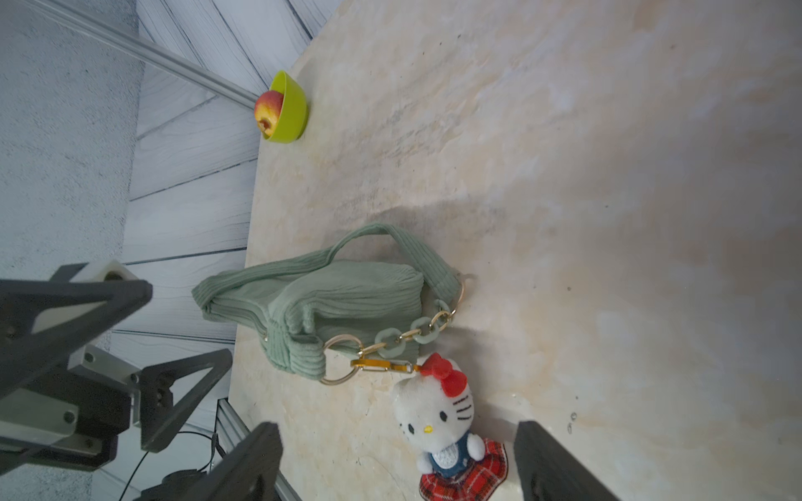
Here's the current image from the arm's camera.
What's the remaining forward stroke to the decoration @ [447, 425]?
5 centimetres
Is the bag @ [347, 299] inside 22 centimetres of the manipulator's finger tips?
yes
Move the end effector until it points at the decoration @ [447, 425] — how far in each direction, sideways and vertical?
right: 3 centimetres, down: 7 centimetres
